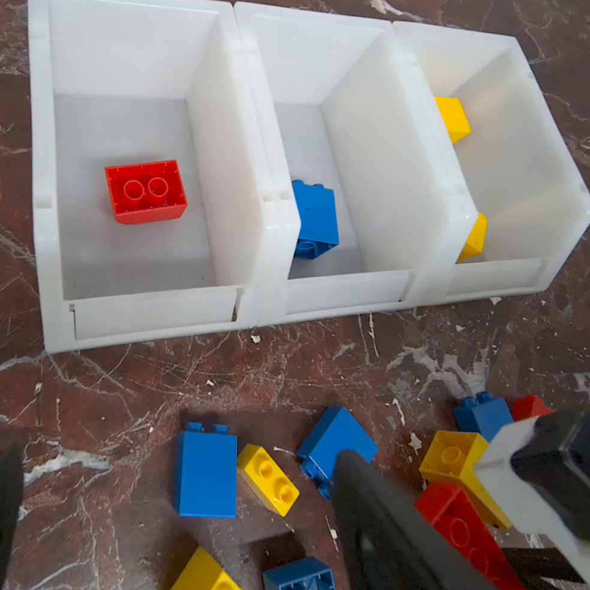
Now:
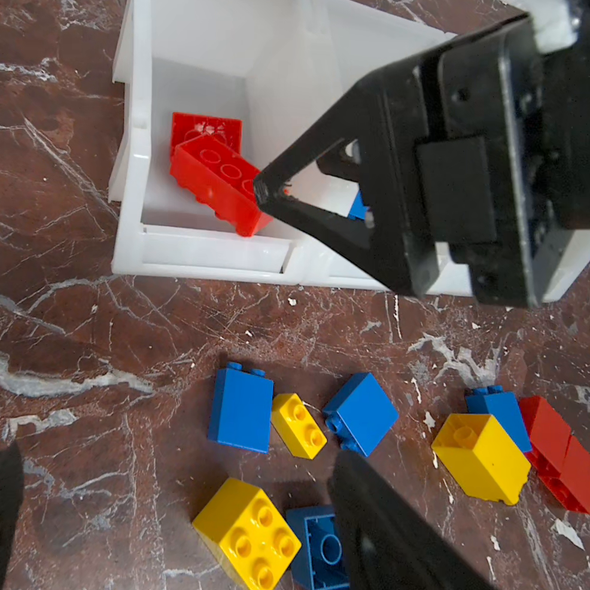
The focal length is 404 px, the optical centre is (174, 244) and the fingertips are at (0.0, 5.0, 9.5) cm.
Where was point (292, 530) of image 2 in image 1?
out of view
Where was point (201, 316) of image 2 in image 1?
[156, 374]
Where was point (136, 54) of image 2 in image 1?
[36, 121]
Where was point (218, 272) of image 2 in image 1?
[162, 332]
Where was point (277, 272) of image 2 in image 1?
[228, 321]
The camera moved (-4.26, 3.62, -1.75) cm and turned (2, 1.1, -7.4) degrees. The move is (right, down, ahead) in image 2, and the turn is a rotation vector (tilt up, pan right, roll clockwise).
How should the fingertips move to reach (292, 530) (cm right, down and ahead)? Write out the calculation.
In image 1: out of view, so can't triangulate
Estimated depth ≈ 22.6 cm
Right of the camera ≈ 6.6 cm
Down from the camera ≈ 15.0 cm
Offset = (right, down, depth) - fingertips = (6.6, 15.0, 22.6) - (0.0, 5.0, 9.5) = (6.6, 10.0, 13.1) cm
Between the fingers? no
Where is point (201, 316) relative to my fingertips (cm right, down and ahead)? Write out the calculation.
In image 1: (156, 374)
Lens distortion: small
Corrected for the turn = (156, 374) rotated by (-2, -1.1, 7.4) degrees = (130, 386)
Disparity in x = 130 - 201 = -71 px
Pixels from centre = 130 - 174 = -44 px
Depth = (focal length × move right - pixels from centre × move ahead) / disparity = (404 × (-4.26) - (-44) × (-1.75)) / (-71) = (-1721.04 - 77) / (-71) = -1798.04 / (-71) = 25.3 cm
Right of the camera ≈ 1.7 cm
Down from the camera ≈ 4.3 cm
Offset = (right, down, depth) - fingertips = (1.7, 4.3, 25.3) - (0.0, 5.0, 9.5) = (1.7, -0.7, 15.8) cm
Between the fingers? no
